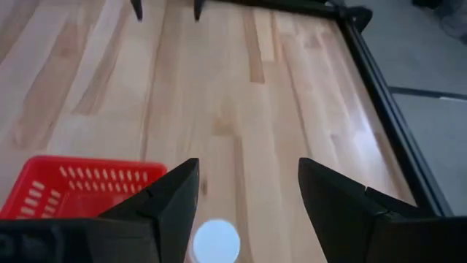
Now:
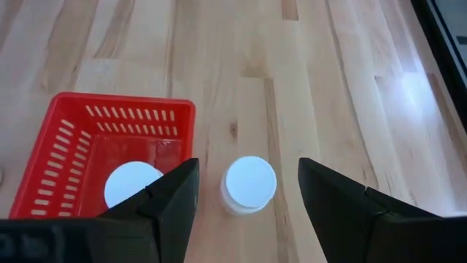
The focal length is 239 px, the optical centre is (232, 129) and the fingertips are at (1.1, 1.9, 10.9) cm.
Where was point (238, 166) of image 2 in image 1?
[205, 230]
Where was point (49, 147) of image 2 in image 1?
[19, 208]
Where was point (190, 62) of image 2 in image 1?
[166, 120]
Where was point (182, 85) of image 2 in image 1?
[156, 143]
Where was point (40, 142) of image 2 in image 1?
[10, 203]
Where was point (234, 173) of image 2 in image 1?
[201, 237]
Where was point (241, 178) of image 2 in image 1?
[208, 241]
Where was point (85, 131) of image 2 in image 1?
[55, 191]
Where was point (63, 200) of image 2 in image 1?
out of view
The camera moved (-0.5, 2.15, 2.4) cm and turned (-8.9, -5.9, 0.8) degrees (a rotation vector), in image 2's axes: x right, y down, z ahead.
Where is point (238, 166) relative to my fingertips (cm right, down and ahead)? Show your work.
Same point in image 1: (205, 230)
Lens distortion: small
With the camera's turn undone = (205, 230) rotated by (8.9, 5.9, -0.8) degrees = (232, 188)
Disparity in y = 188 - 166 = 22 px
Pixels from centre = 188 - 129 = 59 px
Depth = (focal length * move down - pixels from centre * move ahead) / disparity = (239 * 2.15 - 59 * 2.4) / 22 = (513.85 - 141.6) / 22 = 372.25 / 22 = 16.9 cm
Right of the camera = (x - centre x) * depth / focal length = (238 - 232) * 16.9 / 239 = 0.4 cm
Down from the camera = (y - centre y) * depth / focal length = (166 - 129) * 16.9 / 239 = 2.6 cm
Offset = (right, down, depth) - fingertips = (0.4, 2.6, 16.9) - (1.1, 1.9, 10.9) = (-0.7, 0.7, 6.0) cm
Between the fingers? no
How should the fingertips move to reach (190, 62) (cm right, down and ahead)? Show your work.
Same point in image 1: (166, 120)
Lens distortion: small
With the camera's turn undone = (166, 120) rotated by (8.9, 5.9, -0.8) degrees = (191, 84)
Disparity in y = 84 - 62 = 22 px
Pixels from centre = 84 - 129 = -45 px
Depth = (focal length * move down - pixels from centre * move ahead) / disparity = (239 * 2.15 - (-45) * 2.4) / 22 = (513.85 - (-108)) / 22 = 621.85 / 22 = 28.3 cm
Right of the camera = (x - centre x) * depth / focal length = (190 - 232) * 28.3 / 239 = -5.0 cm
Down from the camera = (y - centre y) * depth / focal length = (62 - 129) * 28.3 / 239 = -7.9 cm
Offset = (right, down, depth) - fingertips = (-5.0, -7.9, 28.3) - (1.1, 1.9, 10.9) = (-6.1, -9.8, 17.4) cm
Between the fingers? no
